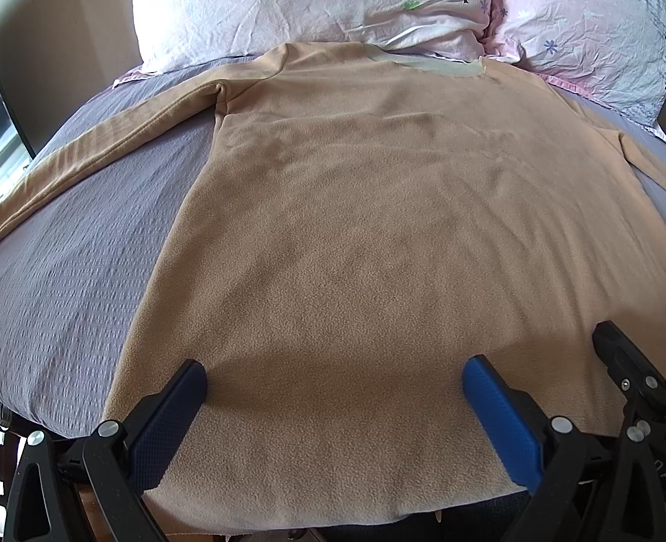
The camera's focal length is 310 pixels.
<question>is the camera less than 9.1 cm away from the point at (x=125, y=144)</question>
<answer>No</answer>
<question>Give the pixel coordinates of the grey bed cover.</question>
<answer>(x=76, y=269)</answer>
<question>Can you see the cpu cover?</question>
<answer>No</answer>
